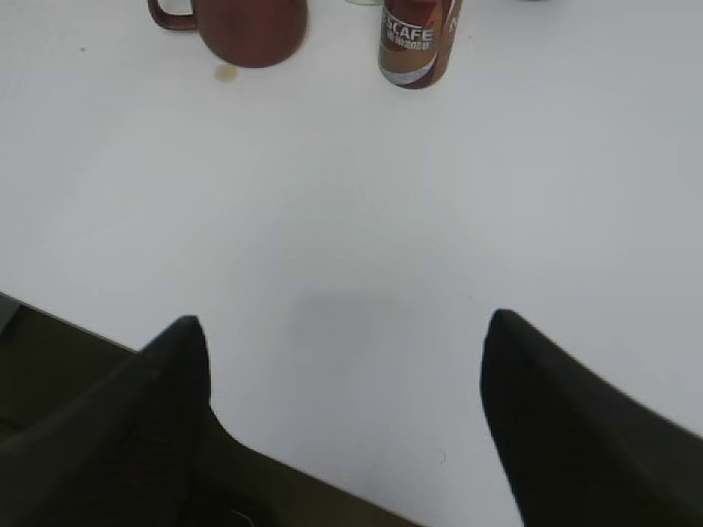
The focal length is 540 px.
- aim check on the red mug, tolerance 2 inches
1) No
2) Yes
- 1)
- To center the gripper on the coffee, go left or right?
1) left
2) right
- 2)
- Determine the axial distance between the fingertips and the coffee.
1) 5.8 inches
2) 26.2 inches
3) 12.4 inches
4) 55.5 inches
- 3)
